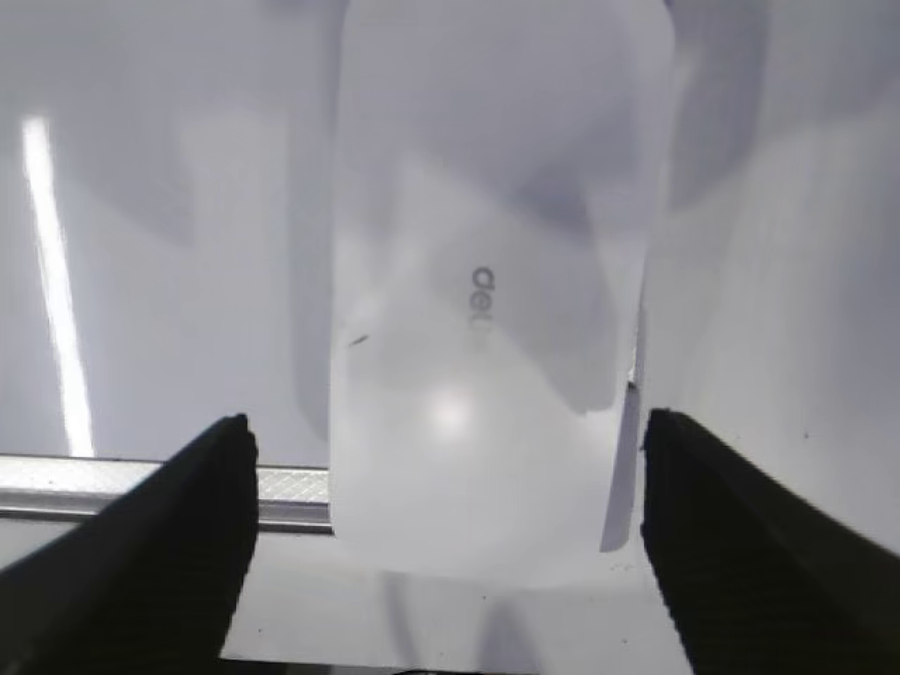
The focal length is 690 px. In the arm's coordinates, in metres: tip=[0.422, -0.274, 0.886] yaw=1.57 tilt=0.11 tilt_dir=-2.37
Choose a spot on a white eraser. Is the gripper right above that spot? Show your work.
White eraser: pixel (494, 280)
Going straight down, the gripper lands at: (453, 395)
Gap right in the picture ~ 0.008 m
Gap up in the picture ~ 0.025 m
Picture right, in the arm's axes = (cos(yaw), sin(yaw)) = (cos(1.57), sin(1.57)) = (0.001, 1.000)
Picture up, in the arm's axes = (-sin(yaw), cos(yaw)) = (-1.000, 0.001)
Move = gap right * picture right + gap up * picture up = 0.008 * (0.001, 1.000) + 0.025 * (-1.000, 0.001) = (-0.025, 0.008) m
Goal = tip + move = (0.422, -0.274) + (-0.025, 0.008) = (0.397, -0.266) m
Length of the move = sqrt((-0.025)**2 + 0.008**2) = 0.026 m
Lined up (within 0.02 m)? 0.026 >= 0.02, so no
